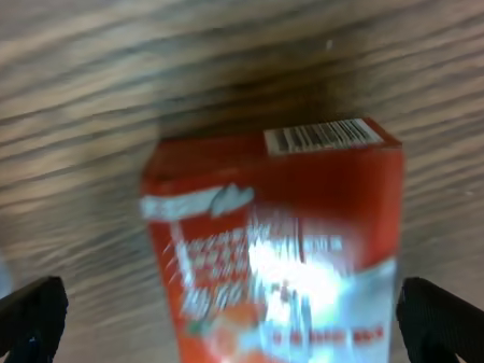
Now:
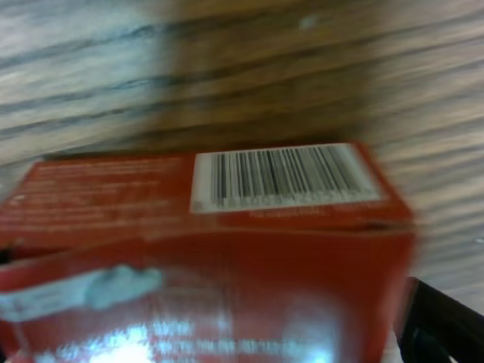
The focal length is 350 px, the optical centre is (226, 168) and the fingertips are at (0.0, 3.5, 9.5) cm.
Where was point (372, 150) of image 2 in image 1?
[379, 124]
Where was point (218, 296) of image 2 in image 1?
[288, 207]
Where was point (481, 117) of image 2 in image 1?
[450, 99]
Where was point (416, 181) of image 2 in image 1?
[413, 147]
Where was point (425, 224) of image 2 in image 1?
[423, 180]
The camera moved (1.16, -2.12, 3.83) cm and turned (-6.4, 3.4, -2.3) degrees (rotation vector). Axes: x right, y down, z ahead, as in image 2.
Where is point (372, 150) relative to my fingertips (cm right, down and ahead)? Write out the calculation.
In image 1: (379, 124)
Lens distortion: small
Without the rotation = (379, 124) rotated by (6.4, -3.4, 2.3) degrees = (360, 91)
Shift in y = 91 − 150 = -59 px
Pixels from centre = 91 − 168 = -77 px
Depth = (focal length × move down − pixels from centre × move ahead) / shift = (350 × (-2.12) − (-77) × 3.83) / (-59) = (-742 − (-294.91)) / (-59) = -447.09 / (-59) = 7.6 cm
Right of the camera = (x − centre x) × depth / focal length = (372 − 226) × 7.6 / 350 = 3.2 cm
Down from the camera = (y − centre y) × depth / focal length = (150 − 168) × 7.6 / 350 = -0.4 cm
Offset = (right, down, depth) − fingertips = (3.2, -0.4, 7.6) − (0.0, 3.5, 9.5) = (3.2, -3.9, -1.9) cm
Is that point where the fingertips would close? no
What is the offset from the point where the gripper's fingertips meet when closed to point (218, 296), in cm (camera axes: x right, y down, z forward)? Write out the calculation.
In image 1: (288, 207)
Lens distortion: small
Without the rotation = (288, 207) rotated by (6.4, -3.4, 2.3) degrees = (266, 170)
Shift in y = 170 − 296 = -126 px
Pixels from centre = 170 − 168 = 2 px
Depth = (focal length × move down − pixels from centre × move ahead) / shift = (350 × (-2.12) − 2 × 3.83) / (-126) = (-742 − 7.66) / (-126) = -749.66 / (-126) = 5.9 cm
Right of the camera = (x − centre x) × depth / focal length = (218 − 226) × 5.9 / 350 = -0.1 cm
Down from the camera = (y − centre y) × depth / focal length = (296 − 168) × 5.9 / 350 = 2.2 cm
Offset = (right, down, depth) − fingertips = (-0.1, 2.2, 5.9) − (0.0, 3.5, 9.5) = (-0.1, -1.3, -3.6) cm
Is that point where the fingertips would close? no
